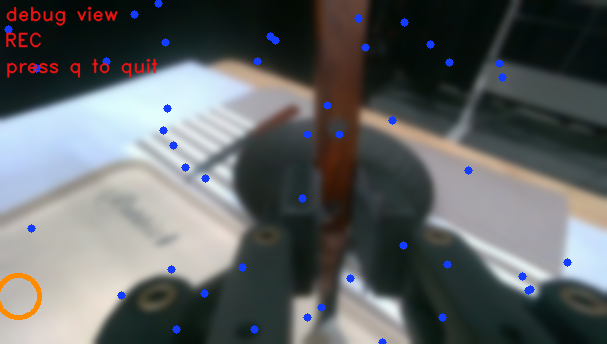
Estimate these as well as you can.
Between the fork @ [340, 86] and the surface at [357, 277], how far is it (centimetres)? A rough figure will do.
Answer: Best guess: 21 centimetres.
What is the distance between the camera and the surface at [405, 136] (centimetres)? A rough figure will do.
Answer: The camera is 47 centimetres from the surface at [405, 136].
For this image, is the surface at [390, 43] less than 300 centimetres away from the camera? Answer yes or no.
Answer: Yes.
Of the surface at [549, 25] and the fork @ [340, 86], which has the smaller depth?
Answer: The fork @ [340, 86], I think.
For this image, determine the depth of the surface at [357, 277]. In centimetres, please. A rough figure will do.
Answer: 26 centimetres.
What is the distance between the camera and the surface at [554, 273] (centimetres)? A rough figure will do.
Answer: About 27 centimetres from the camera.
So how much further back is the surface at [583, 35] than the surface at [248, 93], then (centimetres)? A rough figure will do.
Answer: The gap is 86 centimetres.
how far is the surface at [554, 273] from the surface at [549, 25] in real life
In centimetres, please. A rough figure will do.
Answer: It comes to 165 centimetres.
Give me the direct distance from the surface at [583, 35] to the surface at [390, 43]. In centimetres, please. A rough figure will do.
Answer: The distance is about 89 centimetres.
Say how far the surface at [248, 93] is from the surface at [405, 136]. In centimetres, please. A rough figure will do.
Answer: About 26 centimetres, straight-line.
